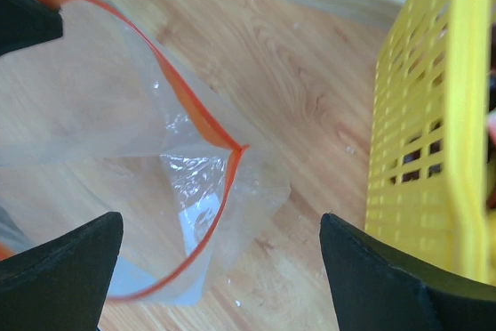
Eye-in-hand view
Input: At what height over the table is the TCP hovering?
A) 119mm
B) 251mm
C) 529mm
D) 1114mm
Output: B) 251mm
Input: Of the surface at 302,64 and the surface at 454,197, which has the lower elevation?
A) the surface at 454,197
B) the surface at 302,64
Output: B) the surface at 302,64
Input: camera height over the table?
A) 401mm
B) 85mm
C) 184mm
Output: A) 401mm
